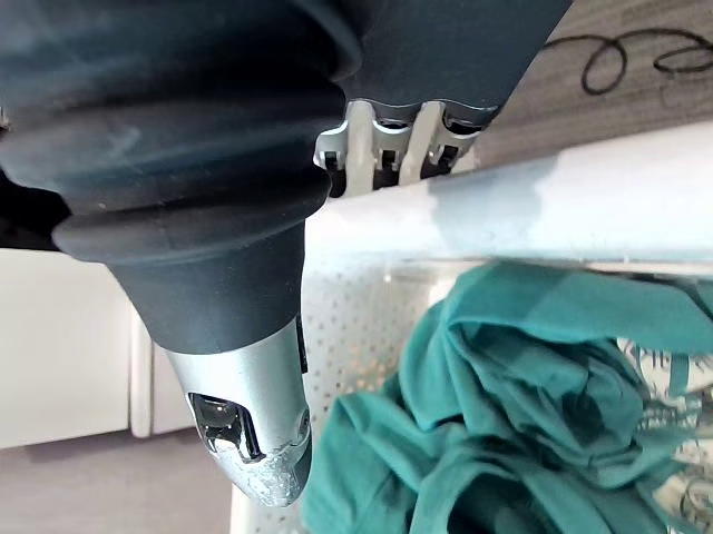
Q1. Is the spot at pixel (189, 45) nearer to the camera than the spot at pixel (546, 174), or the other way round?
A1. The spot at pixel (189, 45).

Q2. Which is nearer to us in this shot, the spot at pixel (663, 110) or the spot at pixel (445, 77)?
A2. The spot at pixel (445, 77).

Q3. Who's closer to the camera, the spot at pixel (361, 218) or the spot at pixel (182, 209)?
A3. The spot at pixel (182, 209).

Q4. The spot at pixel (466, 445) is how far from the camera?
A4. About 14.0 cm.

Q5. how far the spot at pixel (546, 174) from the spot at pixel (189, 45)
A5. About 8.7 cm.

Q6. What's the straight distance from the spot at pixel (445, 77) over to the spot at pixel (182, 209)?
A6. About 7.0 cm.

